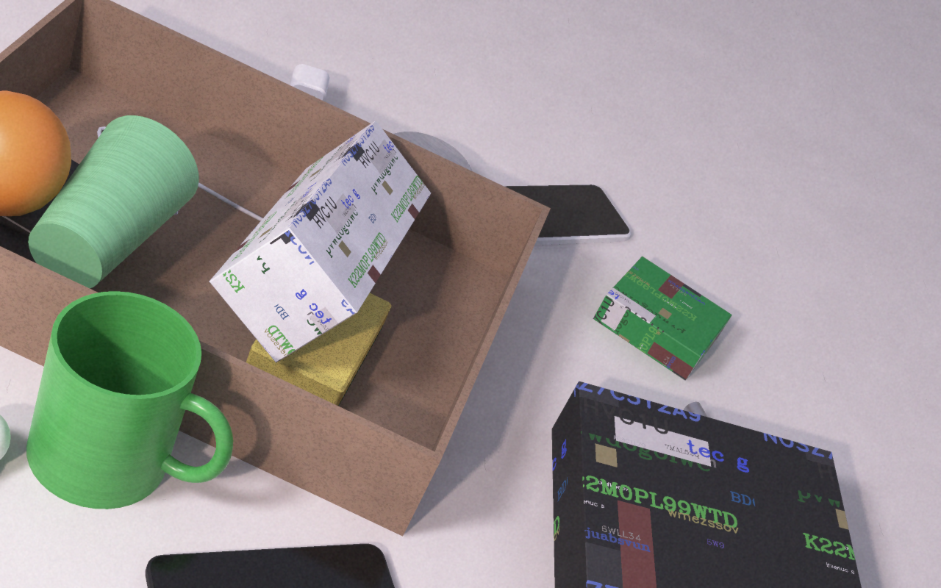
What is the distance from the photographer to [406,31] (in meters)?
1.381

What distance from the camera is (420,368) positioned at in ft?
3.414

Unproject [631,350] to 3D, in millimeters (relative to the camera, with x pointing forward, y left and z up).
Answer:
(1143, -127, -45)

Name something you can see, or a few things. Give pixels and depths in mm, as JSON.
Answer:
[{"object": "mug", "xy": [112, 429], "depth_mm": 815}, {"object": "cup", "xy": [115, 200], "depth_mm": 929}]

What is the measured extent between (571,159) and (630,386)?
285 mm

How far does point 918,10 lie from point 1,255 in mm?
1340

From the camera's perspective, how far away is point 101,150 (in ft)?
3.134

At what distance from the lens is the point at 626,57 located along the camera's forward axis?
1.493 m

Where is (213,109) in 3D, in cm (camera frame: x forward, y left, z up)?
(114.0, 20.2, 14.6)

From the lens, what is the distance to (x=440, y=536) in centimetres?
93.6

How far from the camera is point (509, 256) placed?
1.143m

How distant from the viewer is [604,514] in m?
0.925

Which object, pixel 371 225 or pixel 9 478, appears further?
pixel 371 225

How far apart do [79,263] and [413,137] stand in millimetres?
355

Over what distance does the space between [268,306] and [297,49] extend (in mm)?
432

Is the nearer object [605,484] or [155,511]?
[155,511]

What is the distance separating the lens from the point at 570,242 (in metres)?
1.217

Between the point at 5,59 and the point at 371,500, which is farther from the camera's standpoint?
the point at 5,59
